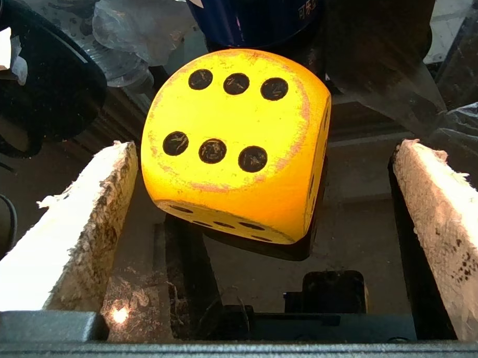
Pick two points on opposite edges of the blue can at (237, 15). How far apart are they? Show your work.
Actual size ≈ 5.9 cm
Endpoints: (193, 15), (317, 15)
Size in the image = 317 − 193 = 124 px
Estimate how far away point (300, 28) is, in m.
0.157
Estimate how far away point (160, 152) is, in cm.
10.2
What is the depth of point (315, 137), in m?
0.094
